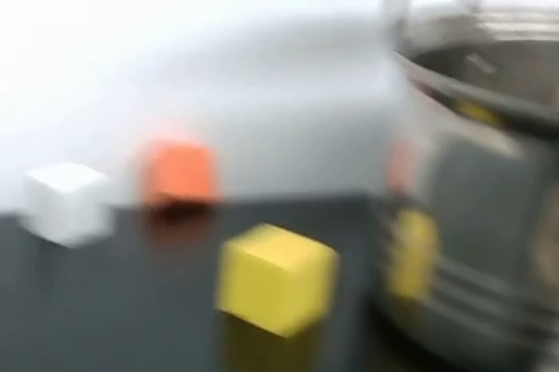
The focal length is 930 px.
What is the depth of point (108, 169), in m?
0.579
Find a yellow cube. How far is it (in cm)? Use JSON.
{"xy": [278, 273], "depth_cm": 43.2}
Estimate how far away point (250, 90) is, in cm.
58.3
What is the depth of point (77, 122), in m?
0.560
